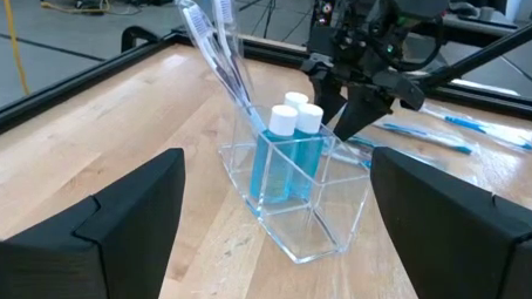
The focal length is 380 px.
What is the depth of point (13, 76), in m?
2.15
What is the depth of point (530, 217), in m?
0.06
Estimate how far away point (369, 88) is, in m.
0.42
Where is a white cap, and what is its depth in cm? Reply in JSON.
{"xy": [282, 120], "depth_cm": 33.6}
